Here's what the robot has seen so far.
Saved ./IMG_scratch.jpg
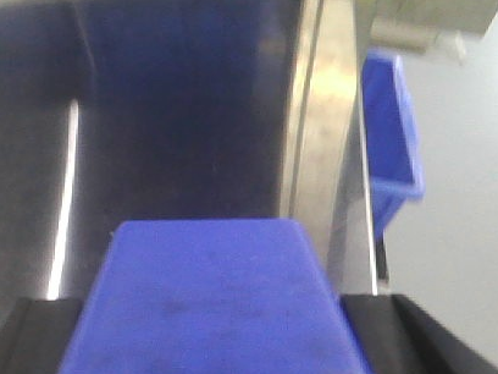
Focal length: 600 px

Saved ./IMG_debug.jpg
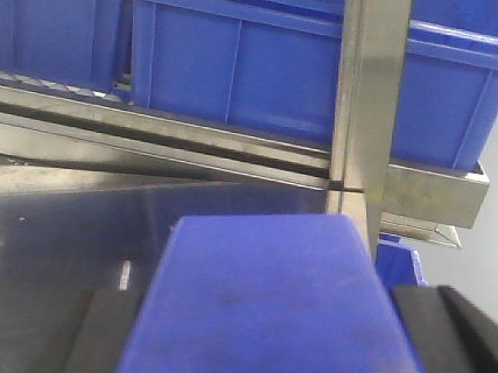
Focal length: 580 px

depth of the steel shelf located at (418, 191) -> Approx. 694 millimeters.
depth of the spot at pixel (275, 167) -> Approx. 702 millimeters.
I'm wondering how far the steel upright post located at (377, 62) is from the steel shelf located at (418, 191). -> Approx. 186 millimeters.
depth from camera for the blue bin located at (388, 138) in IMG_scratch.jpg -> Approx. 1078 millimeters.
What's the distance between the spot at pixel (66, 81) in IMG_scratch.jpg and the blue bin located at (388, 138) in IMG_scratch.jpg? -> Approx. 739 millimeters.
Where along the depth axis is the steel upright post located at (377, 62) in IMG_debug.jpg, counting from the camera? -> Approx. 586 millimeters.
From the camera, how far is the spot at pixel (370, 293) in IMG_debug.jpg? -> Approx. 93 millimeters.
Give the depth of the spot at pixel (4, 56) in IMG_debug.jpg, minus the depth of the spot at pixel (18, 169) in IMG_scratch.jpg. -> 373 millimeters.
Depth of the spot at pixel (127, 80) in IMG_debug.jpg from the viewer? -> Approx. 784 millimeters.
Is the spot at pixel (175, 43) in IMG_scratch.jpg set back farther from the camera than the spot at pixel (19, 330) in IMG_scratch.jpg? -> Yes.
